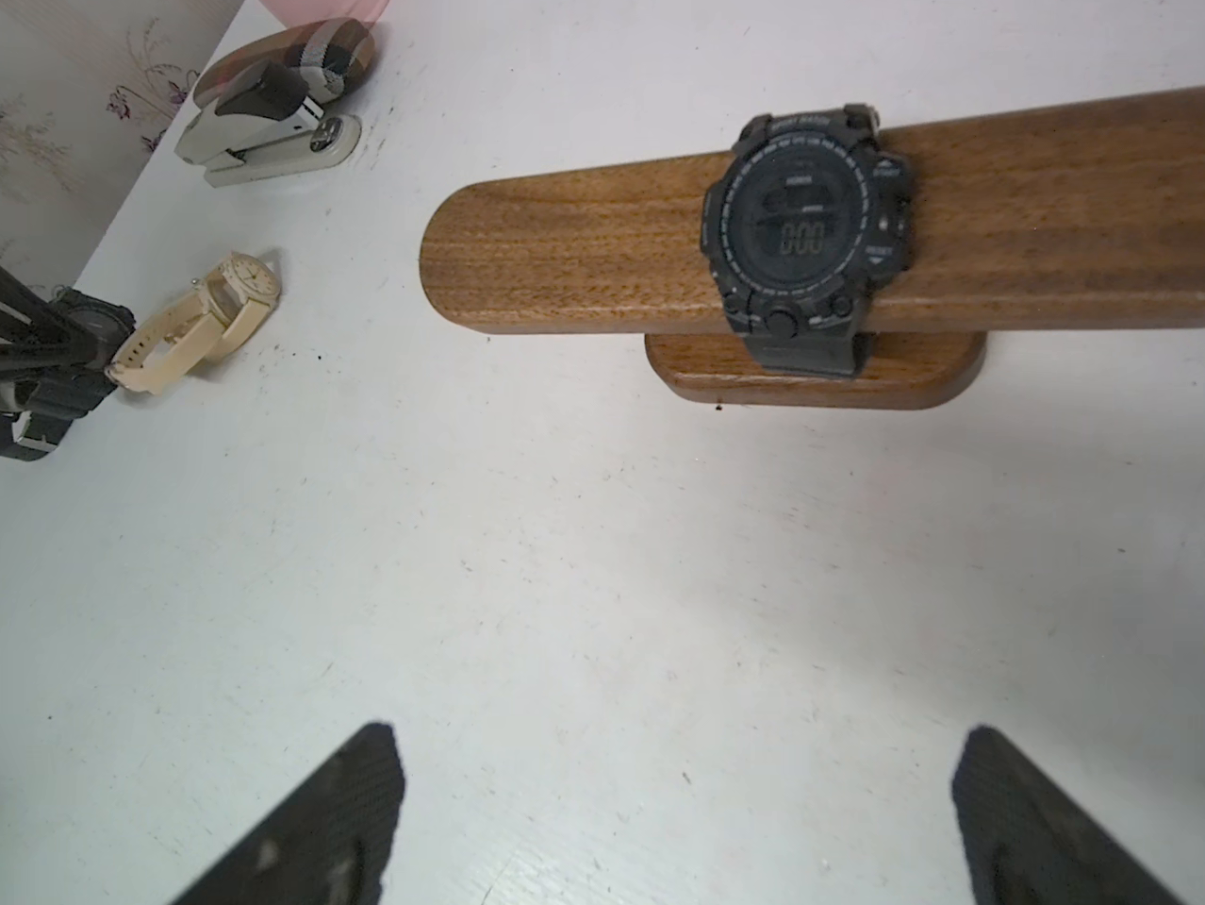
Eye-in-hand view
### In the real world, how wide is the black digital watch at 807,209?
A) 3 inches
B) 2 inches
B

